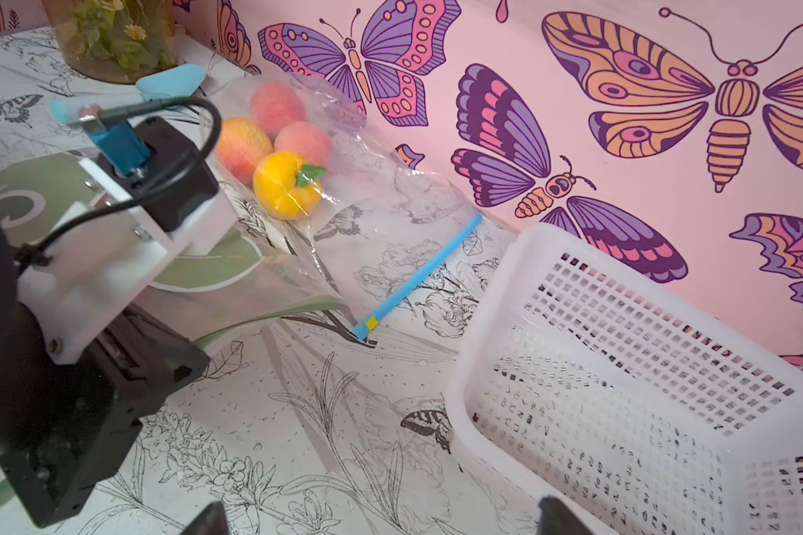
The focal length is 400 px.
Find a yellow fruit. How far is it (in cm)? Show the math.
Position in the image: (288, 196)
Opposite edges: (253, 182), (321, 189)
Apparent size = sqrt((321 - 253)^2 + (189 - 182)^2) = 68 px
True size: about 7.3 cm
Depth = focal length * true size / apparent size = 400 * 7.3 / 68 = 42.9 cm
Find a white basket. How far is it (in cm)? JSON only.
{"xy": [614, 400], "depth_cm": 44.5}
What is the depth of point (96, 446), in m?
0.157
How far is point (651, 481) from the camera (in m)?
0.396
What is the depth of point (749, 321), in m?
0.522
